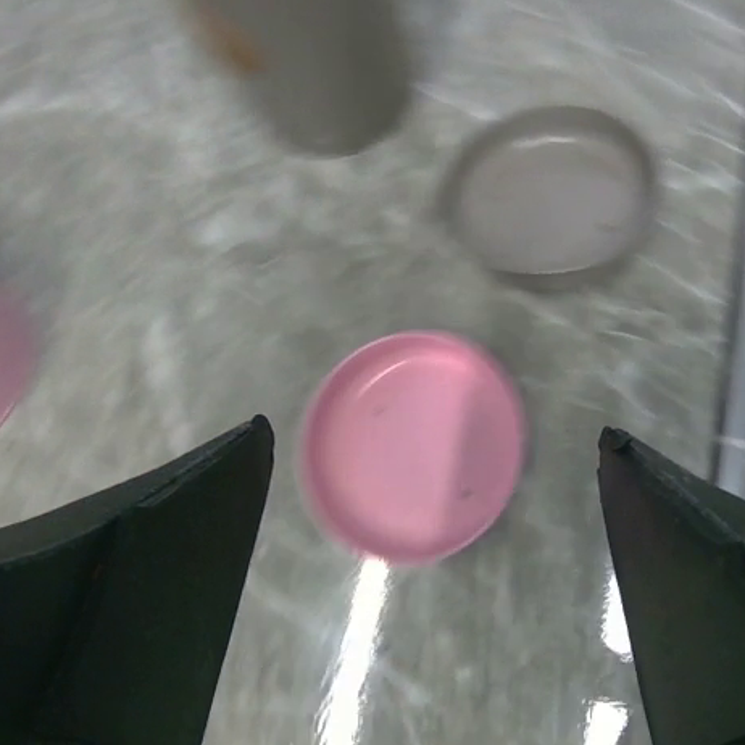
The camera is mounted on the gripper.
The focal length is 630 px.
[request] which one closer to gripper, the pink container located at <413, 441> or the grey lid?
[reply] The answer is the pink container.
